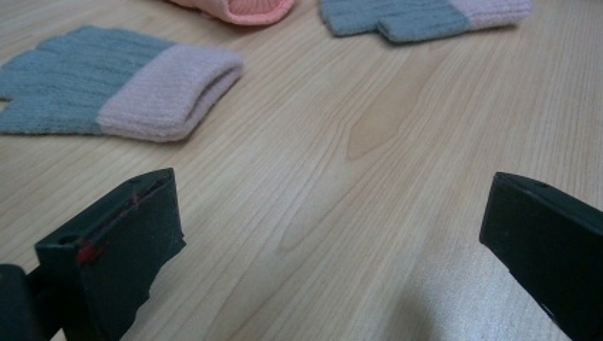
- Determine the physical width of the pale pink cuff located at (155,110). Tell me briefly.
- Approximately 74 millimeters.
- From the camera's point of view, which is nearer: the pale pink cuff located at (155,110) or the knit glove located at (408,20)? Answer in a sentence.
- The pale pink cuff sits closer.
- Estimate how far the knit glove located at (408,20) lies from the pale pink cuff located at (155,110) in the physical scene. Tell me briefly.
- Looks like 191 millimeters.
